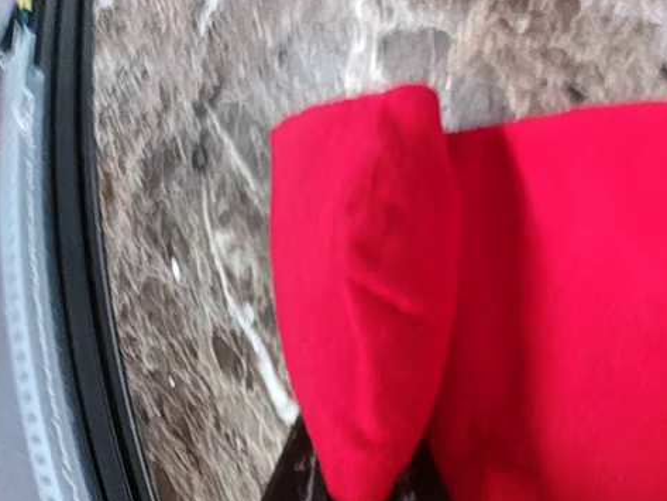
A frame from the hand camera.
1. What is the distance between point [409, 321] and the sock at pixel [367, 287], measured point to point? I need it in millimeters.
7
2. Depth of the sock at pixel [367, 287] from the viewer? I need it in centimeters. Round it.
6
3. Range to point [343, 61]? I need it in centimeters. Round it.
11
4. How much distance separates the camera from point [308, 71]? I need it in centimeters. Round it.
11
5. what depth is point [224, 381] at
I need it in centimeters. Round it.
12
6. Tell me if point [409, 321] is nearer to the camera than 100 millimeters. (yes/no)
Yes
